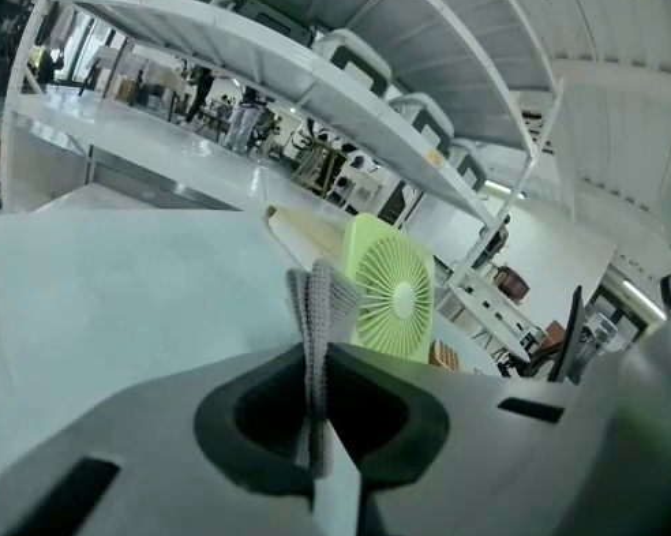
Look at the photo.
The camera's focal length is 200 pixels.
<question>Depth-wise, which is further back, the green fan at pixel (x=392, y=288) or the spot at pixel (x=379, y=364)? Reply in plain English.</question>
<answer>Probably the green fan at pixel (x=392, y=288).</answer>
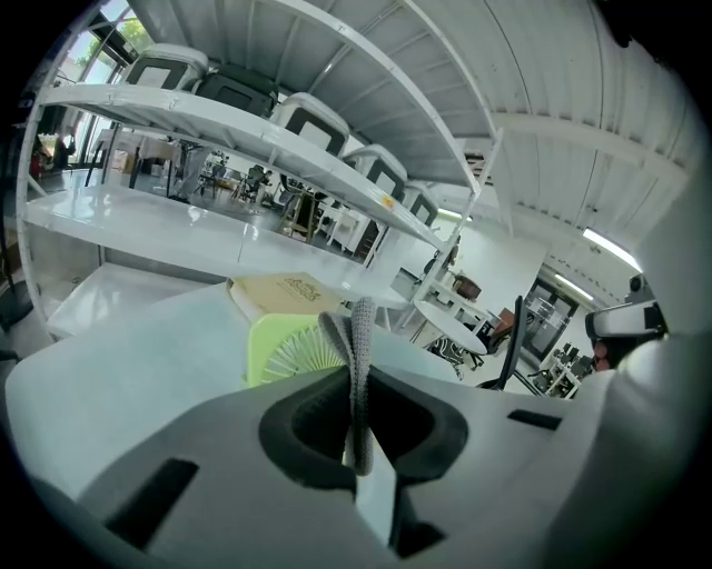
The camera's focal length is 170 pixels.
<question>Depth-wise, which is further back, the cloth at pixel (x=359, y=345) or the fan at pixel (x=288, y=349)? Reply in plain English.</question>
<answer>Probably the fan.</answer>
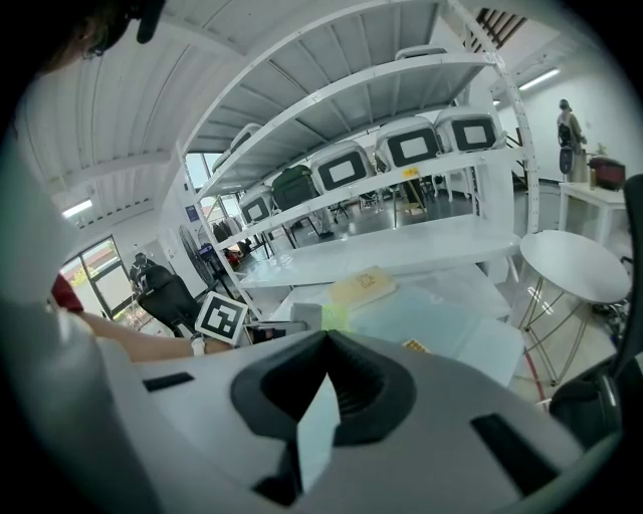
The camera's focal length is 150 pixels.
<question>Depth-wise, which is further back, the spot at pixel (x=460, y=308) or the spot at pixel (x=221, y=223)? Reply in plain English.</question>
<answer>Probably the spot at pixel (x=221, y=223).</answer>
